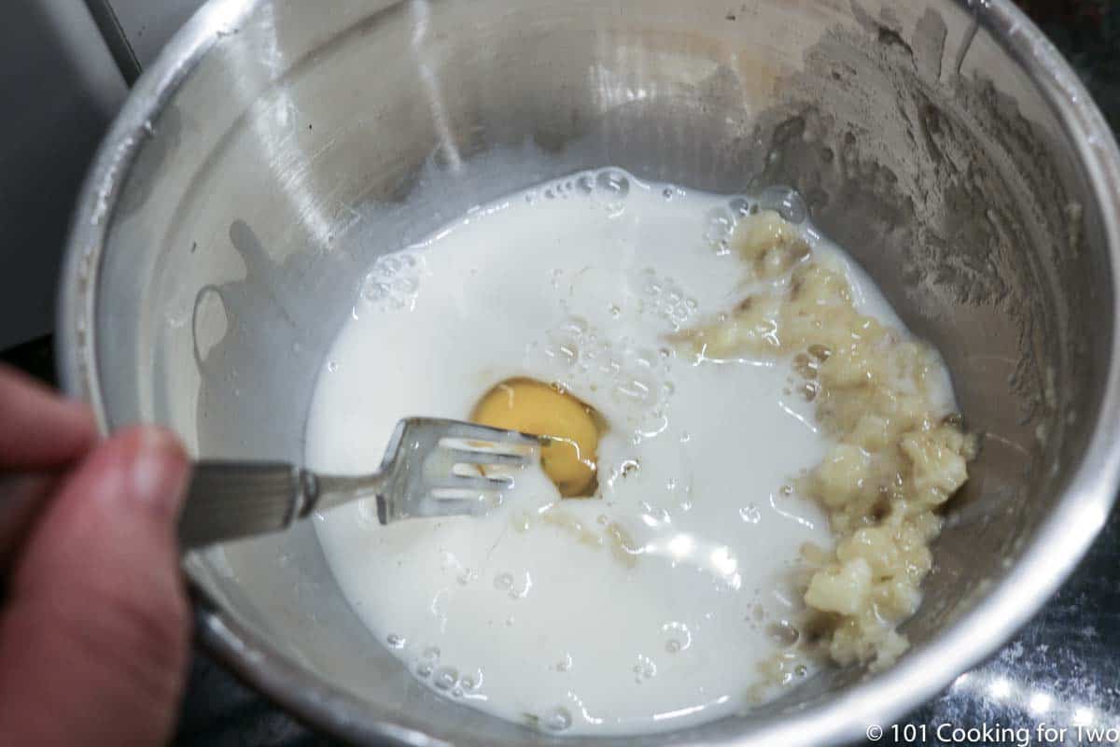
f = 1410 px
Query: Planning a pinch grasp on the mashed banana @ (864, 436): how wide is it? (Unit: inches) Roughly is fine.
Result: 2
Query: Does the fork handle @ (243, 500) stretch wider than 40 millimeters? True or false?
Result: false
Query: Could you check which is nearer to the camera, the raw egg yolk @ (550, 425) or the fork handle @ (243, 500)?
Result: fork handle
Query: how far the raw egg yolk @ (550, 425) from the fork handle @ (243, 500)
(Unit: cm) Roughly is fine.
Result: 14
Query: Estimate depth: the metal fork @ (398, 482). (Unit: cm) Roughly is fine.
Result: 38
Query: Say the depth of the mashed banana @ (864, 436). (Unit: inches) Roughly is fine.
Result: 16
